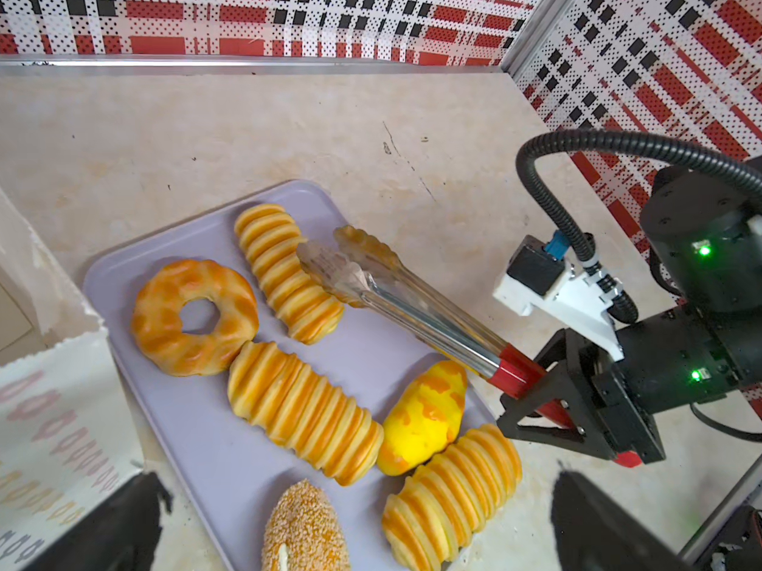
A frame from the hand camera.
which way from the gripper is the tray seen at column 236, row 474 in the image, left or right?
Answer:
left
In the picture, do the jaws of the gripper sit to the left or to the right of the yellow bread seen at column 313, row 421?
Answer:
right
Picture the gripper moving 0.08 m forward the way it points: would its fingertips end up past the yellow bread seen at column 313, row 421?
Answer:
no
Does a forward translation of 0.075 m carry the gripper's fingertips past the point level with the tray seen at column 236, row 474?
Answer:
no
